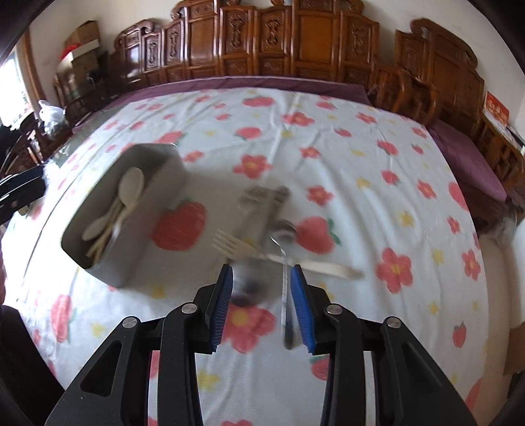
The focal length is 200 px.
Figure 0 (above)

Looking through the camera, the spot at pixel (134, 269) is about 206 millimetres away.
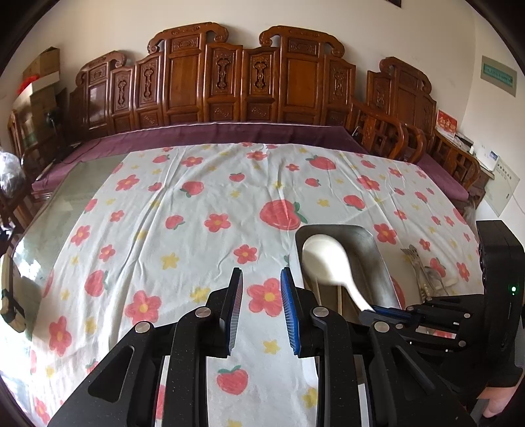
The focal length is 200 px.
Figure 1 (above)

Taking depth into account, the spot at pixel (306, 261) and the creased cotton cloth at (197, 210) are 219 millimetres apart.
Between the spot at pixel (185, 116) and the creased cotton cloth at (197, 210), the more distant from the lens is the spot at pixel (185, 116).
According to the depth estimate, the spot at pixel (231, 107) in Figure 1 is 1033 millimetres from the camera.
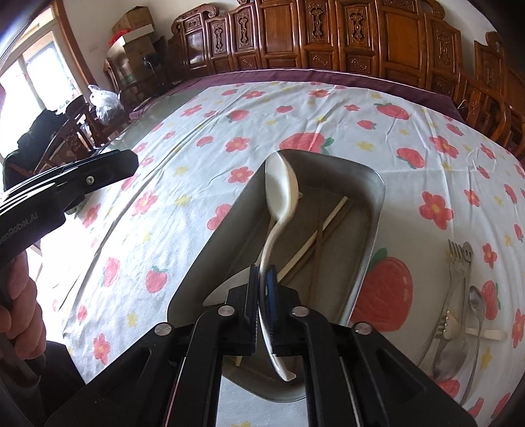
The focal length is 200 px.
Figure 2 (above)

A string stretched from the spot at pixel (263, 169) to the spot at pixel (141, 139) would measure 479 millimetres.
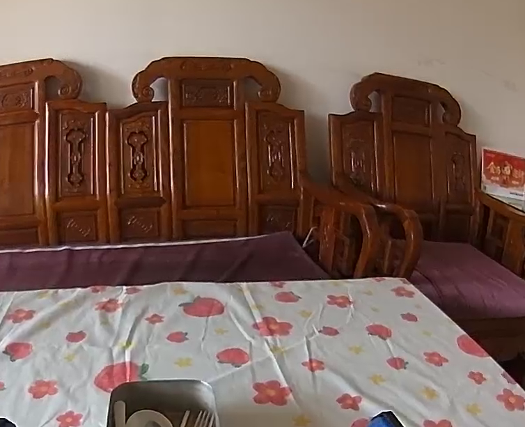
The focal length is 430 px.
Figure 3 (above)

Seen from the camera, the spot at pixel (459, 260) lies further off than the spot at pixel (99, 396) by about 910 millimetres.
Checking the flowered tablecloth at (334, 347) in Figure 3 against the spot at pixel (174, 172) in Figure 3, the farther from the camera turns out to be the spot at pixel (174, 172) in Figure 3.
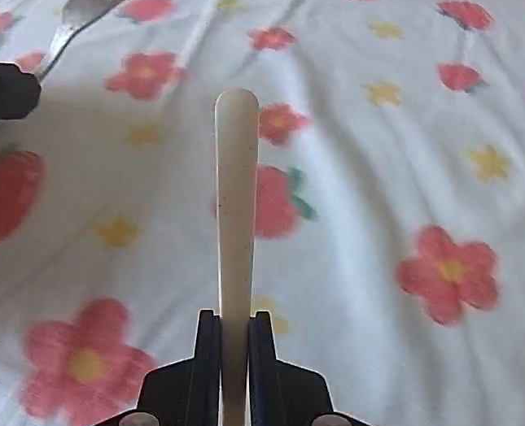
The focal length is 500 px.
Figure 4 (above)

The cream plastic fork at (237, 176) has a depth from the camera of 146 millimetres.
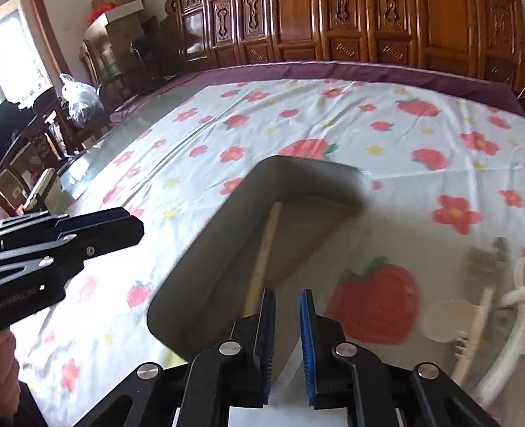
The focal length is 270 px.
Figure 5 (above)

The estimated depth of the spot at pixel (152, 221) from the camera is 343 millimetres.
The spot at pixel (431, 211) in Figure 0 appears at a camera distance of 237 millimetres.
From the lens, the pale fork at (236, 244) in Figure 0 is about 223 millimetres away.
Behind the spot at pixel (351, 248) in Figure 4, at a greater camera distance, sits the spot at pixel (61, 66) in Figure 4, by 110 millimetres.
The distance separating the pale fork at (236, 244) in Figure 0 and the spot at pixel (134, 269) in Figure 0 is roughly 132 millimetres.
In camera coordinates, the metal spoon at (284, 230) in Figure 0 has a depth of 231 millimetres.
